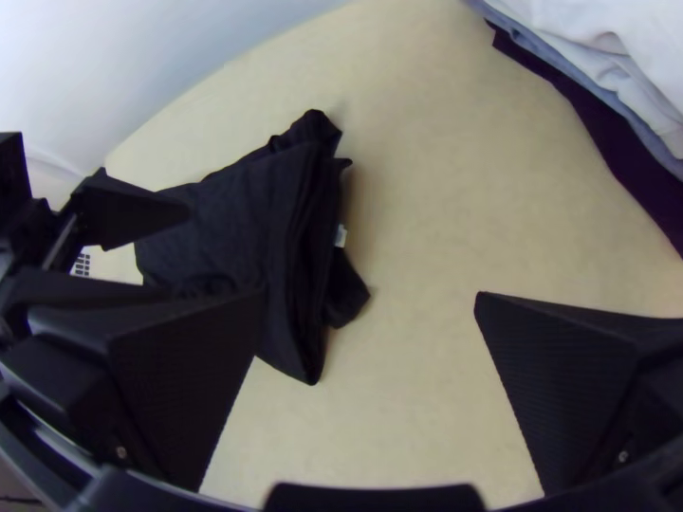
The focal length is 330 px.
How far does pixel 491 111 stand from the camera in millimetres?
215

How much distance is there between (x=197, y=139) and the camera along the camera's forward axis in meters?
0.42

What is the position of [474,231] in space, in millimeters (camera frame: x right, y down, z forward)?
(94, -16, 217)

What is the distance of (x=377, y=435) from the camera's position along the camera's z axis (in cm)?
24.0

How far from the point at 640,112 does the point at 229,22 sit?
549 millimetres

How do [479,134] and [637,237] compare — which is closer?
[637,237]

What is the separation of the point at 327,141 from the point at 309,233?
0.297 feet

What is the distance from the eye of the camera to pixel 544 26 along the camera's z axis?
135 mm

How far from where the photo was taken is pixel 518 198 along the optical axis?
0.663 ft

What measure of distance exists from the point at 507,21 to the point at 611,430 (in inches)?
9.58

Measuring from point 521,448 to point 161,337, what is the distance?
24.0cm

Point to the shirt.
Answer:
[244, 218]

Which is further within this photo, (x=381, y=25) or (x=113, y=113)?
(x=113, y=113)

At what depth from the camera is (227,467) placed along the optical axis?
0.33 m

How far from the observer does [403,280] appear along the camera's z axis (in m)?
0.24

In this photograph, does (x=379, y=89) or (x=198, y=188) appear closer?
(x=379, y=89)

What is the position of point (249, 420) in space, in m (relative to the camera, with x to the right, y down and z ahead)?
(-0.102, 0.180, 0.312)

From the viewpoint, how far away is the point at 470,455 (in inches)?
7.85
